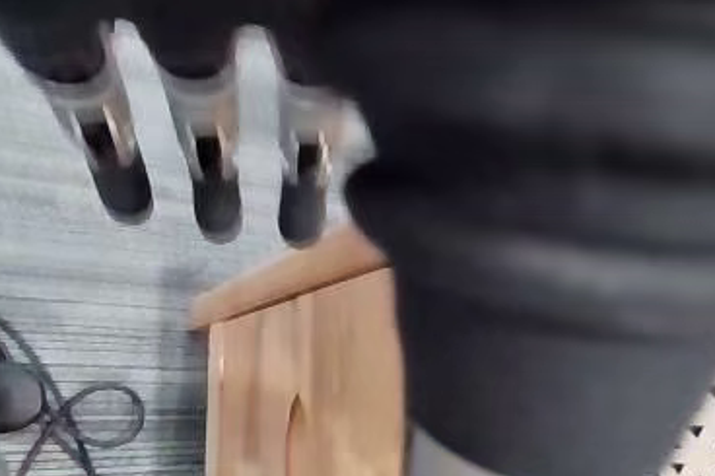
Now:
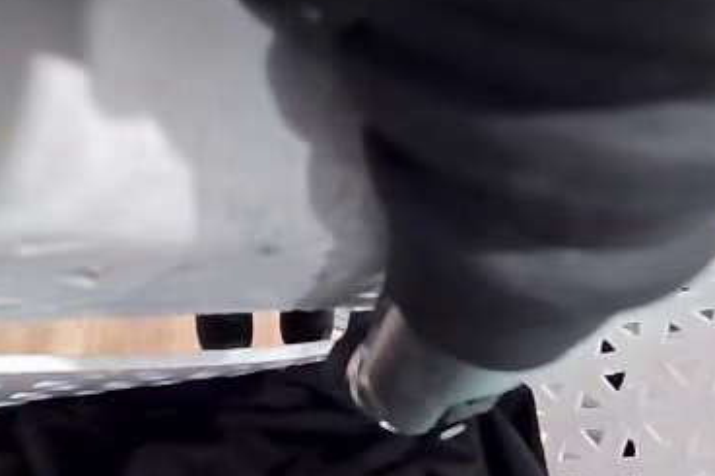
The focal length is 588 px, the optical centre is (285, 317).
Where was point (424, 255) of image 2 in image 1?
on the gripper
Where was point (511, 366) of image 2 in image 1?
on the gripper
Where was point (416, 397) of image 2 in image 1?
on the gripper
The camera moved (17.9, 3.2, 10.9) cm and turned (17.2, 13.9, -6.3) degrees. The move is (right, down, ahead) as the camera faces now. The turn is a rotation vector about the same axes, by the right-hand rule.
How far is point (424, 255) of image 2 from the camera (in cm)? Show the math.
Same point in image 1: it moves with the camera, so can't triangulate
Depth ≈ 6.5 cm
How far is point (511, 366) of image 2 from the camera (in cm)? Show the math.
Same point in image 1: it moves with the camera, so can't triangulate
Depth ≈ 7.4 cm
